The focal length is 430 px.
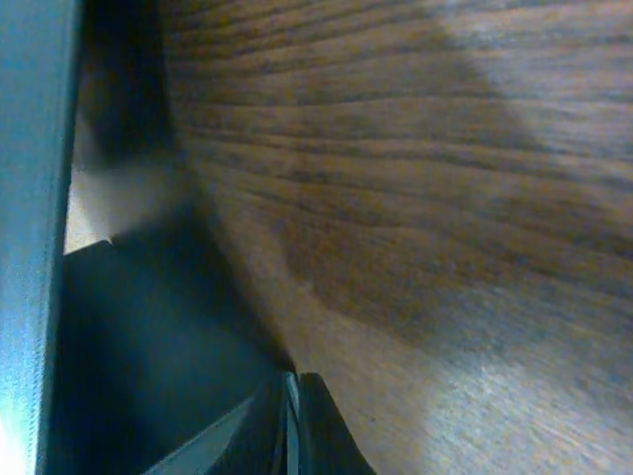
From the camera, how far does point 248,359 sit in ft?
0.523

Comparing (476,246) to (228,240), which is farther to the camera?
(228,240)

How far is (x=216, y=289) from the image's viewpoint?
0.173 m

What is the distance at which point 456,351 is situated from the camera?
8.7 centimetres

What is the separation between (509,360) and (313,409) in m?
0.036

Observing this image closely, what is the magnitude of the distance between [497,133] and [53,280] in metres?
0.092

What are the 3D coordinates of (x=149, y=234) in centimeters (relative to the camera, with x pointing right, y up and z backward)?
(-8.4, 0.2, -21.0)

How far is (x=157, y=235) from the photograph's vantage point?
7.94 inches

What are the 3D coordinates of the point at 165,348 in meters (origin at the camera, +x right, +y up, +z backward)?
(-0.060, -0.044, -0.167)

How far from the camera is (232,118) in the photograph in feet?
0.363

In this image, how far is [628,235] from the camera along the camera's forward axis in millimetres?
56

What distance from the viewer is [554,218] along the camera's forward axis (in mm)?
61

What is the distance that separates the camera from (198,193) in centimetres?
14.6

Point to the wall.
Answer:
(27,226)

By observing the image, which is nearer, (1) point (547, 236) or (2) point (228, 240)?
(1) point (547, 236)

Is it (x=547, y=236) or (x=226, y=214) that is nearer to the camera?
(x=547, y=236)

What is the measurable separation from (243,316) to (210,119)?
0.254 feet

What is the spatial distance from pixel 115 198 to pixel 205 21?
0.524 ft
